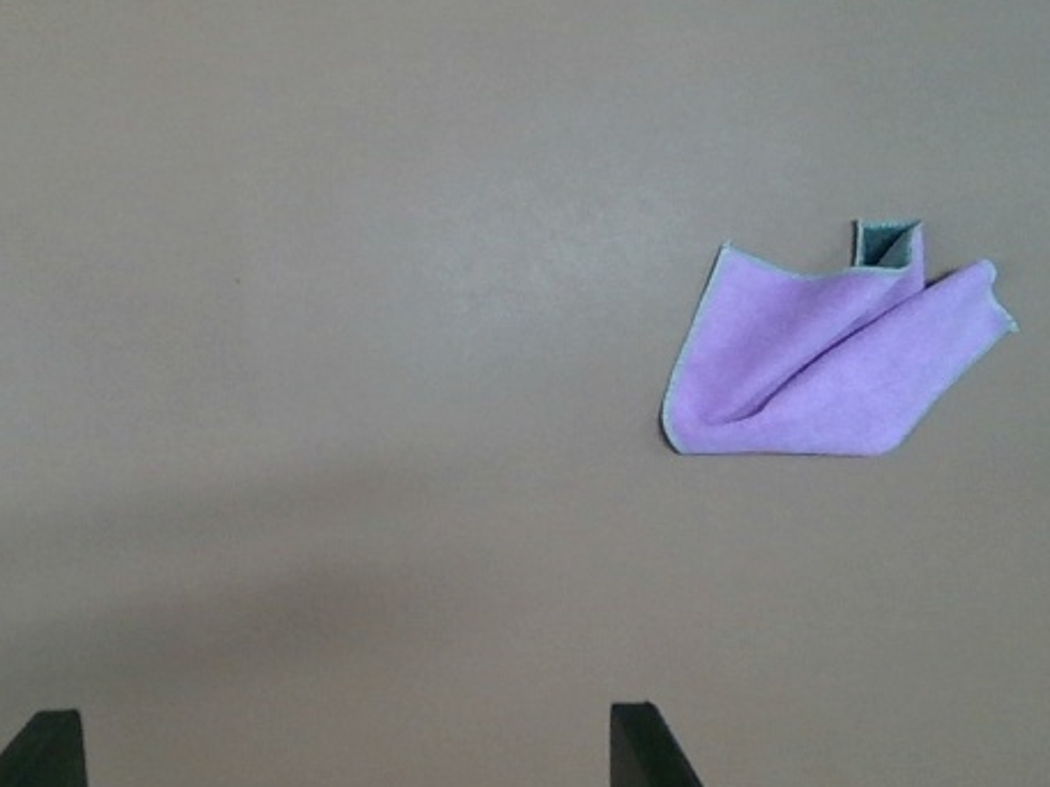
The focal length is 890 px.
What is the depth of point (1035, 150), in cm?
60.5
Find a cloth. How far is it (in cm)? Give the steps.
Position in the image: (832, 362)
Edge pixels: (689, 338), (1000, 338)
Size in the image = 1000 - 689 = 311 px
True size ~ 21.5 cm
Depth = focal length * true size / size in the image = 890 * 21.5 / 311 = 61.5 cm
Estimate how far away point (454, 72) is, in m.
0.611
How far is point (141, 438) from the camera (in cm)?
62.8
